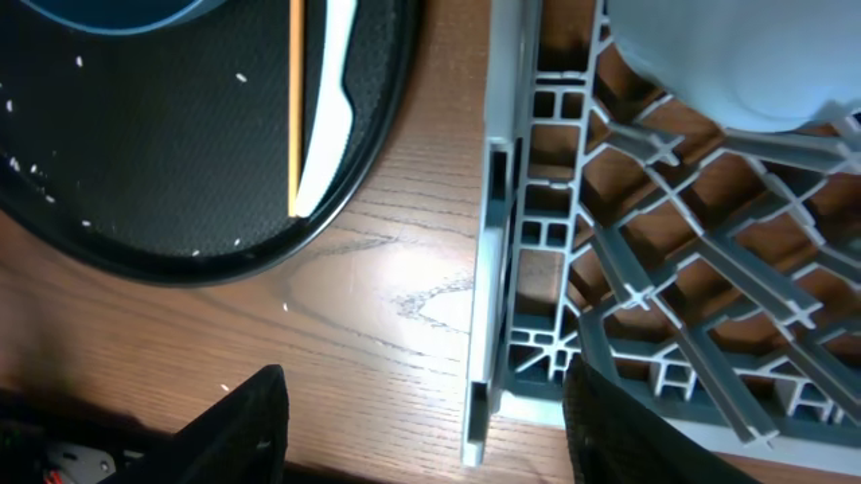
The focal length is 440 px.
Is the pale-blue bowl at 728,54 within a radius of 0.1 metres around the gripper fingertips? No.
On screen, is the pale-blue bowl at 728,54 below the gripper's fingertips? No.
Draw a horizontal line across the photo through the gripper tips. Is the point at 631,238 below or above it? Above.
